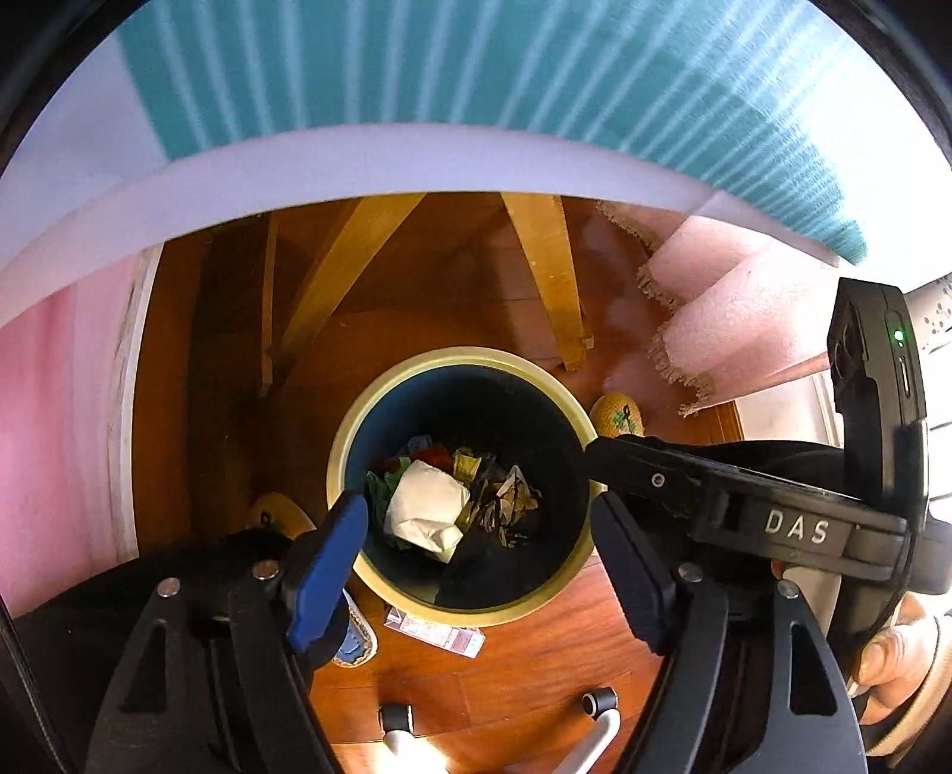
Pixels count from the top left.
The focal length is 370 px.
To get to the pink fringed cloth @ 732,322, must the crumpled white paper @ 426,506 move right or left in the picture? right
Can you confirm whether the crumpled white paper @ 426,506 is narrower than 200 mm? yes
hey, in this photo is the flat wrapper on the left or right side of the pink fringed cloth @ 732,322? left
In the image, to move the flat wrapper to the pink fringed cloth @ 732,322, is the direction down or up? up
Considering only the image's vertical axis, to reach the flat wrapper, which way does the crumpled white paper @ 426,506 need to move? down
